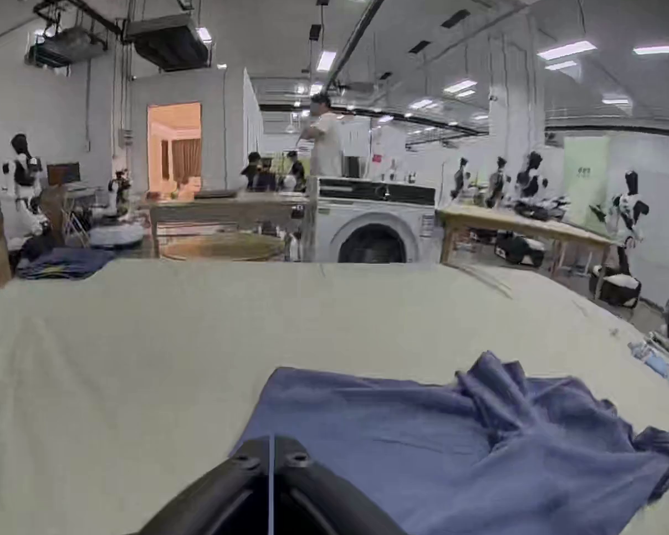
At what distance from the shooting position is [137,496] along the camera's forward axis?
19.3 cm

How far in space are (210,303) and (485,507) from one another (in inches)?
23.89

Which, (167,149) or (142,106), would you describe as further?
(167,149)

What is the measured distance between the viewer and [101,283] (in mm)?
672

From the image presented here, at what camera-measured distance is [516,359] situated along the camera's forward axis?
52.5cm

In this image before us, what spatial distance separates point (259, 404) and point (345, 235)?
118.2 centimetres

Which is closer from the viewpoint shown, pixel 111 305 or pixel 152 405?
pixel 152 405

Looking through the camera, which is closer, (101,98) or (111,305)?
(111,305)

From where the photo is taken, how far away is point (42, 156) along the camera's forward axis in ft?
10.928

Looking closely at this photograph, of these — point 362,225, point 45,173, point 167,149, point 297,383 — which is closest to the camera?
point 297,383

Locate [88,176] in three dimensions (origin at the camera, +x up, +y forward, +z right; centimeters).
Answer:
(186.3, 450.4, -442.8)

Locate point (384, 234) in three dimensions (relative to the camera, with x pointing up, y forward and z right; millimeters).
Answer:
(160, 1533, 247)

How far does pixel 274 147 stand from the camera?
7677 millimetres

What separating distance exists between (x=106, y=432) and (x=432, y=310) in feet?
2.190

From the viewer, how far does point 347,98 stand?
799.4 cm

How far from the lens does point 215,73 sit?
5162 millimetres

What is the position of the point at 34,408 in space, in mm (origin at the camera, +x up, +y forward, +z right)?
(-175, 242, -372)

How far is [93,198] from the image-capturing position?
11.437ft

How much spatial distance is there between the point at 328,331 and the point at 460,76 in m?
8.475

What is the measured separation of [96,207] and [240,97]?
3769mm

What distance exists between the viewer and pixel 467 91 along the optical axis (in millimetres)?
6842

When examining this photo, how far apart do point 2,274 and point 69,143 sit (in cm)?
362.2

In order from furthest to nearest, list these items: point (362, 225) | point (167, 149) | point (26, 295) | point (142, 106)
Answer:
point (167, 149)
point (142, 106)
point (362, 225)
point (26, 295)
